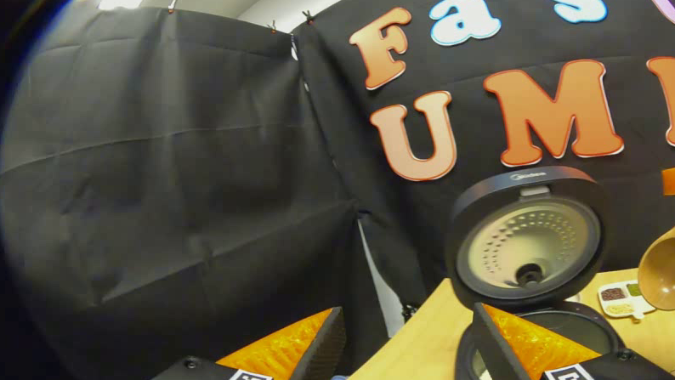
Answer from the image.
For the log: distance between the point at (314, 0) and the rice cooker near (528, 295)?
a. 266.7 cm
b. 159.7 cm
b. 159.7 cm
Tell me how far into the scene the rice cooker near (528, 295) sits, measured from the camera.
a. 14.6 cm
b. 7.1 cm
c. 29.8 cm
c. 29.8 cm
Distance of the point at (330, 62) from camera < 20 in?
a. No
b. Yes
a. No
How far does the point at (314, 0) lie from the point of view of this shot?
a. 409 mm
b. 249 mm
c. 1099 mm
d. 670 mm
c. 1099 mm
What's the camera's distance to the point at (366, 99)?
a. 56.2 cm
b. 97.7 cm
b. 97.7 cm
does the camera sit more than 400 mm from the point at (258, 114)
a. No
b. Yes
b. Yes
